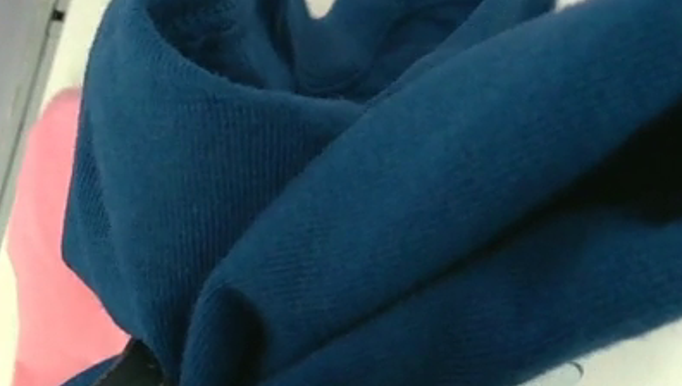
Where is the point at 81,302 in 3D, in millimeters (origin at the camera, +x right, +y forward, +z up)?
(-131, 360, -55)

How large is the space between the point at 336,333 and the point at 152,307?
0.084 feet

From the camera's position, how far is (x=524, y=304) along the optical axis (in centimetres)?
8.3

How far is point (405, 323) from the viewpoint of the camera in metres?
0.083

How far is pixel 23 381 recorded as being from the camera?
360 millimetres

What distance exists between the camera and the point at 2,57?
20.86 inches

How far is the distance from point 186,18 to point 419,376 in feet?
0.195

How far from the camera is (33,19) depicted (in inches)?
21.44

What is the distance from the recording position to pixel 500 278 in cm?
8.4

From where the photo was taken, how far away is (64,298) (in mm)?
364

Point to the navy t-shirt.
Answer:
(429,162)

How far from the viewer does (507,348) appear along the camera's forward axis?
0.084 meters

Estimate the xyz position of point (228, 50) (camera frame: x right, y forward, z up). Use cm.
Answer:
(-1.7, 11.2, 2.1)
